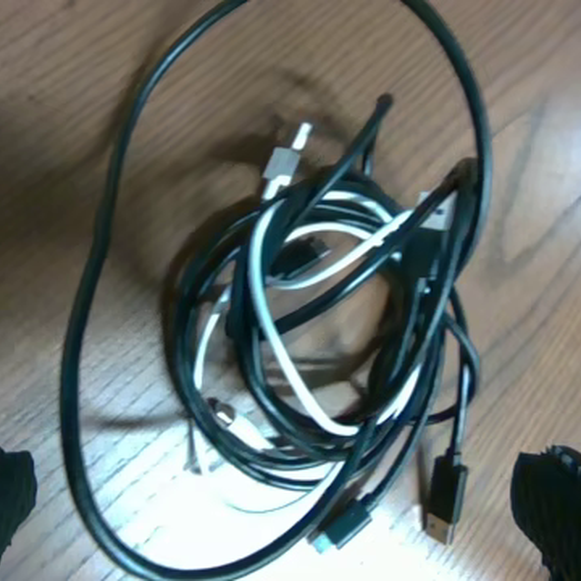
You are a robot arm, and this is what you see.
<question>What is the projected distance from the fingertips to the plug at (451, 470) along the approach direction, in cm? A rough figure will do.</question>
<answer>11</answer>
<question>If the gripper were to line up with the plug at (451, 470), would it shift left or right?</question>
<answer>right</answer>
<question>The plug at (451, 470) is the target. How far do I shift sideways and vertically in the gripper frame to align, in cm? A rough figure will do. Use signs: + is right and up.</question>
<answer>(8, -11)</answer>
